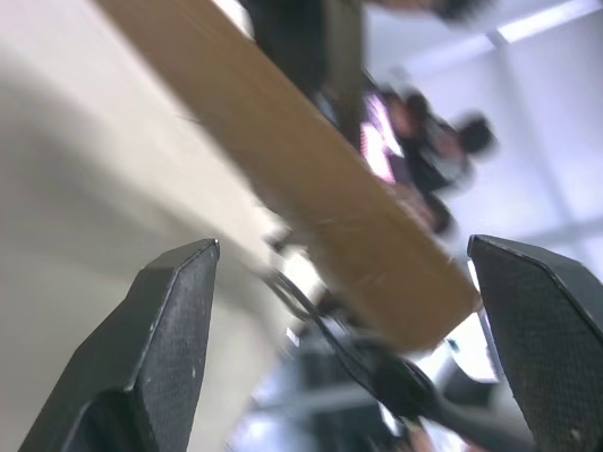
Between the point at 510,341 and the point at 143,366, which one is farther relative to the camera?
the point at 510,341

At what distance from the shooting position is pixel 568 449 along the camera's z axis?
6.7 centimetres

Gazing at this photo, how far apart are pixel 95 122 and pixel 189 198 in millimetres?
83

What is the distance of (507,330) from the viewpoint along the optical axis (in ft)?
0.273

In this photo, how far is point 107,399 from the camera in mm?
56

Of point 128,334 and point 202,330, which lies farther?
point 202,330

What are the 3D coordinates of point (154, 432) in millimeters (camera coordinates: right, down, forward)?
(-20, 28, 61)

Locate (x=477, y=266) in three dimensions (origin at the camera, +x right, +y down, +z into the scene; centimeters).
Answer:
(3.8, 0.9, 9.6)

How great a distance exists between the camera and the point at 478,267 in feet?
0.314

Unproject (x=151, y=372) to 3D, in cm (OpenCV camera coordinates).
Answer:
(-2.1, 2.0, 6.1)

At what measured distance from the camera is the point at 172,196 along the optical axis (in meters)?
0.267

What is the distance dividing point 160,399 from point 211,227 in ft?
0.820

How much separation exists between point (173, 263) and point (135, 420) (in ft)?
0.095

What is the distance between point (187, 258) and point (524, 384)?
6.4 centimetres

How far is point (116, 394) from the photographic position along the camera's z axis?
56 millimetres

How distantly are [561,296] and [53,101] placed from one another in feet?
0.674

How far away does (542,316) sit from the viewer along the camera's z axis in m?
0.074

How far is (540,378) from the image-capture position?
0.075 metres

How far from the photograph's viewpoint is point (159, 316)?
65 millimetres
